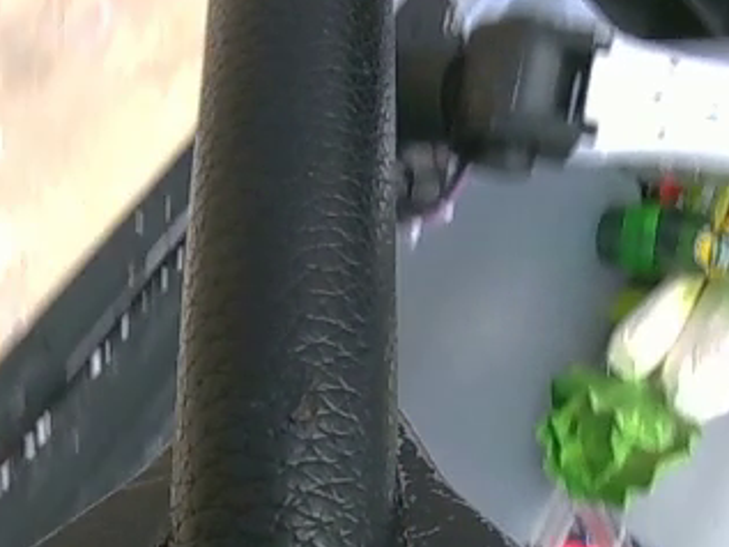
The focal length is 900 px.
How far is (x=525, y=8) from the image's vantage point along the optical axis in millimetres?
732

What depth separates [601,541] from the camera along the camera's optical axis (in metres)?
0.970

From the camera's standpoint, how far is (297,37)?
0.318 feet

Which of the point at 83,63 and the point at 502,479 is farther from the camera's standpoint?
the point at 502,479

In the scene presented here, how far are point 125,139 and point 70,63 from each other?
0.047 m

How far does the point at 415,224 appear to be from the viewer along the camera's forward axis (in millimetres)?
643

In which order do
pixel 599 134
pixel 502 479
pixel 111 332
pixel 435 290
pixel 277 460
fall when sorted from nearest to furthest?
pixel 277 460 < pixel 111 332 < pixel 599 134 < pixel 435 290 < pixel 502 479

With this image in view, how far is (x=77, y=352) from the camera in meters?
0.440

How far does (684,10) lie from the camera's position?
193 mm

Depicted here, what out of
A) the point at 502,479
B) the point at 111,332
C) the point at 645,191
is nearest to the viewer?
the point at 111,332

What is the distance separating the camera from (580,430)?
82.4cm

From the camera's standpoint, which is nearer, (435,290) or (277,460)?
(277,460)

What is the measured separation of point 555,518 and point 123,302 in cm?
59.7

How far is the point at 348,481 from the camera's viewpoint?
3.17 inches

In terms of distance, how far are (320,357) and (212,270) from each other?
0.046ft

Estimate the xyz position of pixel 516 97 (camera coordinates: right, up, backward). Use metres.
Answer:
(0.082, 0.096, -0.488)

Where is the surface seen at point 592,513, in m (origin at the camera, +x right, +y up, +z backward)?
(0.240, -0.253, -0.947)

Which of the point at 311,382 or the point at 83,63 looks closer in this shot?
the point at 311,382

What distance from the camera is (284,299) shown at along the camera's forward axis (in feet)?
0.276

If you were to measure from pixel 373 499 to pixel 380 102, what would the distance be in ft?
0.143

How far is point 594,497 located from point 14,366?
0.582 meters

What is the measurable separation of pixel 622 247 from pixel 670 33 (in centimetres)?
71.1

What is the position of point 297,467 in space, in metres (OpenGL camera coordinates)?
(-0.006, -0.017, -0.079)
